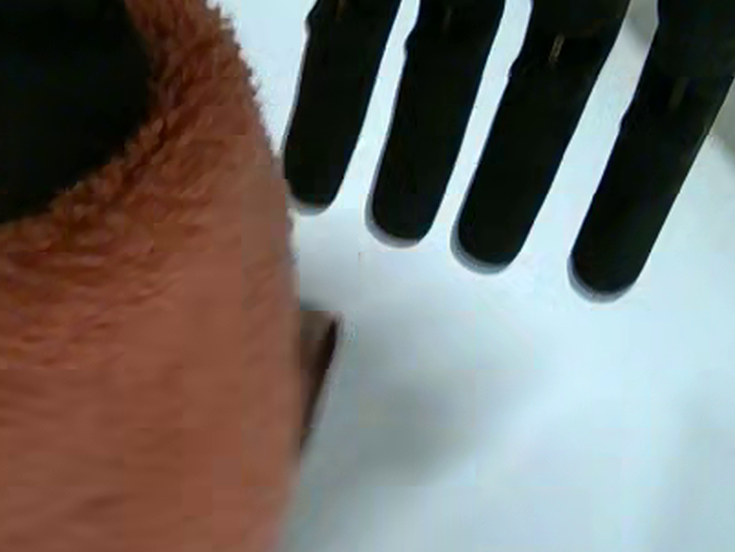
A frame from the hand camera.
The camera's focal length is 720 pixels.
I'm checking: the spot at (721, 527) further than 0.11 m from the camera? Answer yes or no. Yes
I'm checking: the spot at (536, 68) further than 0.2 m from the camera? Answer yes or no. No
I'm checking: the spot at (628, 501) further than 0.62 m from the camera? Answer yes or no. No
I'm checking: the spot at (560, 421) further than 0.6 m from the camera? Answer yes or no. No
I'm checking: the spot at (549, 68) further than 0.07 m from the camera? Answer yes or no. Yes
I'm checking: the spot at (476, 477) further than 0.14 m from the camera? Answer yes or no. Yes
